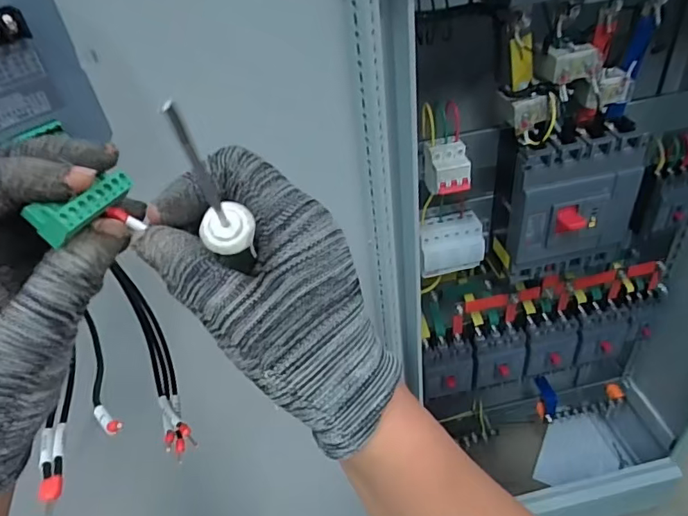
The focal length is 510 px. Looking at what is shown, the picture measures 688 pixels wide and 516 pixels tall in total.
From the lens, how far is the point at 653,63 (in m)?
1.03

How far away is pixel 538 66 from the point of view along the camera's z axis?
71.3cm

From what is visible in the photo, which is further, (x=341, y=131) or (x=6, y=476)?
(x=341, y=131)

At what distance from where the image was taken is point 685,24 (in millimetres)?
951

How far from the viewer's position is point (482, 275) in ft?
3.54

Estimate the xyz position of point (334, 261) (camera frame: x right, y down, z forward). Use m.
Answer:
(-0.004, 0.001, 0.210)

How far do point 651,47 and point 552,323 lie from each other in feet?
1.82

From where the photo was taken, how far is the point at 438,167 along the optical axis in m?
0.77

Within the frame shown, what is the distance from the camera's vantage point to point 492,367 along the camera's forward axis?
1054 mm

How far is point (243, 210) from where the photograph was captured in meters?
0.18

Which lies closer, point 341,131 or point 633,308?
point 341,131

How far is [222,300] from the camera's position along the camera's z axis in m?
0.20

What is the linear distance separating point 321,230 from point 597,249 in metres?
0.82

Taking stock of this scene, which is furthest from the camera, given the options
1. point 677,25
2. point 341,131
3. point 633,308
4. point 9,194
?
point 633,308

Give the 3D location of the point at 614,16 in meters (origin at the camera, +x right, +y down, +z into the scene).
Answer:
(0.368, -0.329, 0.692)

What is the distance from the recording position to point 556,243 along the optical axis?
833mm

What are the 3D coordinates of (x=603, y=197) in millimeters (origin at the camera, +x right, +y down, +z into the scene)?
(412, -95, 807)

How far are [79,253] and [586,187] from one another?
30.09 inches

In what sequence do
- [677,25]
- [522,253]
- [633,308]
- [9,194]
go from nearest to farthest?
[9,194], [522,253], [677,25], [633,308]

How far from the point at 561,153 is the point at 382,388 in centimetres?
66.8

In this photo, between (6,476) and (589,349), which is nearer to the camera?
(6,476)

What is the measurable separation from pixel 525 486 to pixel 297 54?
1.48 meters

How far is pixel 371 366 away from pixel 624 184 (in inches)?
28.93
